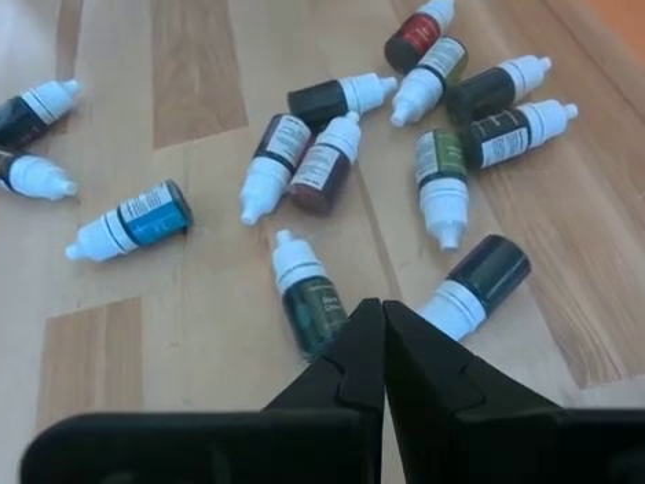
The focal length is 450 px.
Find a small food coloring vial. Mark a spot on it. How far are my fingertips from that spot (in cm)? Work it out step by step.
Where the fingertips would meet: pixel (381, 314), depth ≈ 10.9 cm
Small food coloring vial: pixel (491, 271), depth ≈ 14.3 cm
Ahead = object depth - fingertip depth = 14.3 - 10.9 = 3.4 cm
Right of the fingertips ≈ 3.9 cm
Down from the fingertips ≈ -0.8 cm
Straight-line distance = √(ahead² + right² + down²) = √(3.4² + 3.9² + (-0.8)²) = 5.2 cm
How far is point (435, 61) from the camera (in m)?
0.191
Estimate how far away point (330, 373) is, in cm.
6.8
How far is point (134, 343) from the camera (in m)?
0.162
